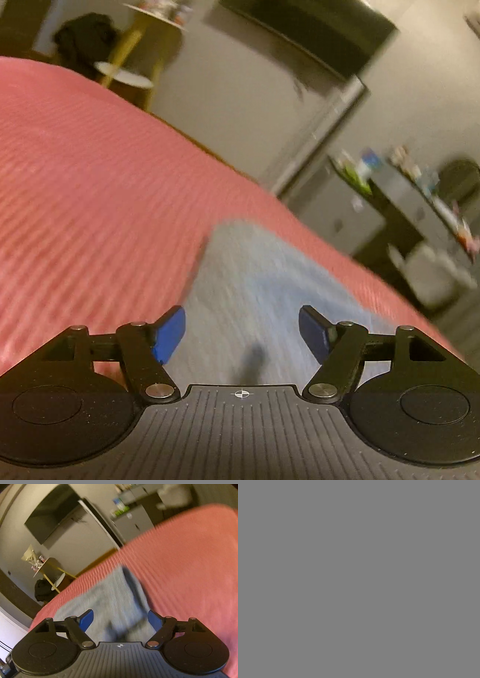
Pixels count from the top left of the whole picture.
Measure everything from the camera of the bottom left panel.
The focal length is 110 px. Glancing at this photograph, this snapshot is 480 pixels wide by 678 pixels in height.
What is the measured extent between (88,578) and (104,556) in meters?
1.441

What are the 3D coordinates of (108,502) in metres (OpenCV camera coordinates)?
(-0.158, -1.145, 1.214)

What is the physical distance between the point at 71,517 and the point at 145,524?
110.4 centimetres

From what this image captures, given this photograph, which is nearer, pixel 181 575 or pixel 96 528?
pixel 181 575

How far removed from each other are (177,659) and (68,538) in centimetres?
190.3

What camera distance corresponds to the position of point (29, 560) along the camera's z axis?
130.3cm

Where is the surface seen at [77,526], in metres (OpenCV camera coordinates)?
(-0.655, -0.907, 1.448)

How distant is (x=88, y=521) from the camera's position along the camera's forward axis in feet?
4.708

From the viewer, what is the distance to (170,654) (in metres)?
0.046

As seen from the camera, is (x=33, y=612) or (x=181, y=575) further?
(x=33, y=612)

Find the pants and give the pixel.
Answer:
[107,597]

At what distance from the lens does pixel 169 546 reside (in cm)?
30.8

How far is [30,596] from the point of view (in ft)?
6.986

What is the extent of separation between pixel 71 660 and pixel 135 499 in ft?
4.557

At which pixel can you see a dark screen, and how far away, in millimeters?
(50, 518), 1182 millimeters

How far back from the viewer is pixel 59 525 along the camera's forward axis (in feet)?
4.454

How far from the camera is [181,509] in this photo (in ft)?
3.038

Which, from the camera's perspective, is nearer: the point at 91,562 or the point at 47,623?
the point at 47,623

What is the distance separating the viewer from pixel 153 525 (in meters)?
1.183
